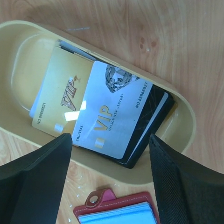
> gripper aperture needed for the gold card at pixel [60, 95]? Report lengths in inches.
Maybe 1.6 in.
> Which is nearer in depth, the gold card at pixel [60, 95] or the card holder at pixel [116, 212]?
The gold card is closer to the camera.
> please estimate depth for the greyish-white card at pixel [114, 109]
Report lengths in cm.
Somewhere near 18.5 cm.
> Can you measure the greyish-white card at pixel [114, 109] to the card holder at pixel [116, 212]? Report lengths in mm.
It comes to 142 mm.
